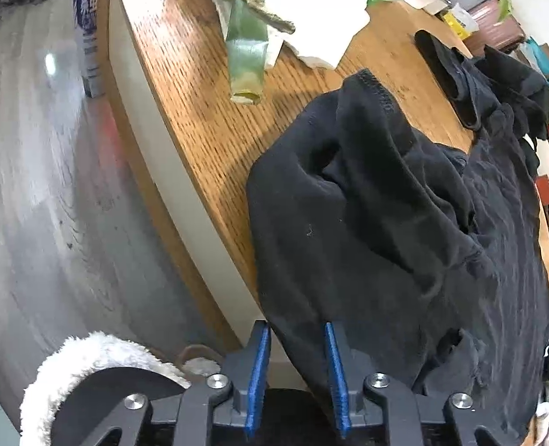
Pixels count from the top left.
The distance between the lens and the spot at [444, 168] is 0.142 m.
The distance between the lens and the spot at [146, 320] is 0.501 m.
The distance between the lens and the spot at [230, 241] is 0.108 m.
